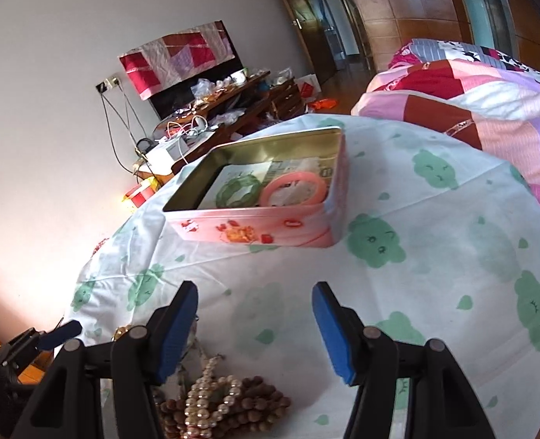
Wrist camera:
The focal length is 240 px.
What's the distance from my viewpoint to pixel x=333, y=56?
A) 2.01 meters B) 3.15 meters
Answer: B
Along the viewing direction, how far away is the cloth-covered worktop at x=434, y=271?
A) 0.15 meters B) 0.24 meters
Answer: A
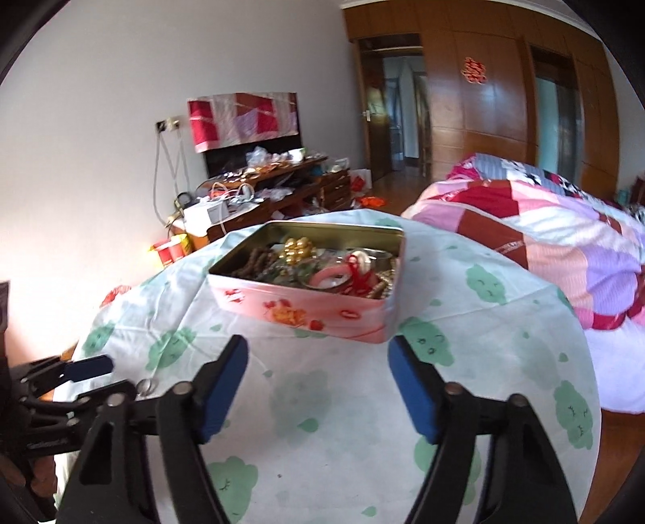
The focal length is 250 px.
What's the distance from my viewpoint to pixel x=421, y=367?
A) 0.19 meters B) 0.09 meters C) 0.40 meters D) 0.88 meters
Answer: B
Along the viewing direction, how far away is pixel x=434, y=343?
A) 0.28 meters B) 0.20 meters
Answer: B
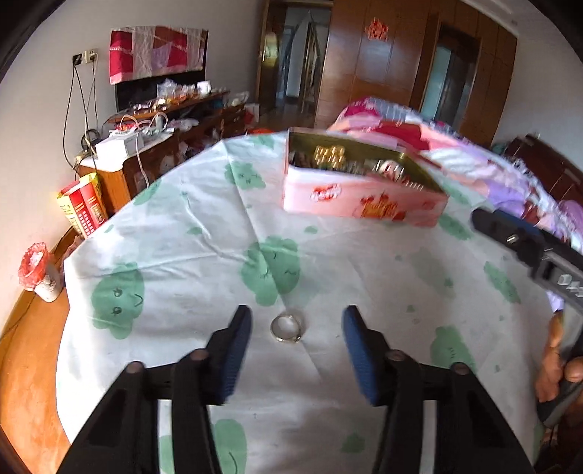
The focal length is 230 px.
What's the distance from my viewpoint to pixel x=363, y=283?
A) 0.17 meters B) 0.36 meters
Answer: A
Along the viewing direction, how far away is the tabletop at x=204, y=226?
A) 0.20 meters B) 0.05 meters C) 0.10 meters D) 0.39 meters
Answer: A
